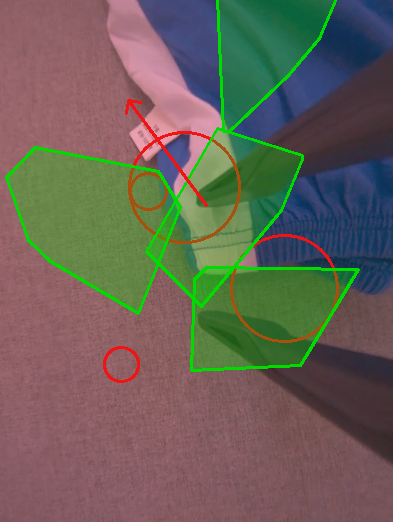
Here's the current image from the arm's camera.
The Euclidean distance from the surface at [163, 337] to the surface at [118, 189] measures 8.8 cm.
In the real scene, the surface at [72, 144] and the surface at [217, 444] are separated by 19.0 cm, point to point.
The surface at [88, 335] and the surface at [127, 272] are 4.2 cm apart.
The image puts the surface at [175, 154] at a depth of 14.9 cm.
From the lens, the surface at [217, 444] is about 14.6 cm away.
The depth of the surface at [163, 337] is 14.8 cm.
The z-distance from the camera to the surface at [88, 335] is 14.8 cm.
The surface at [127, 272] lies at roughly 15.0 cm from the camera.
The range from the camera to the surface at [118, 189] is 15.3 cm.
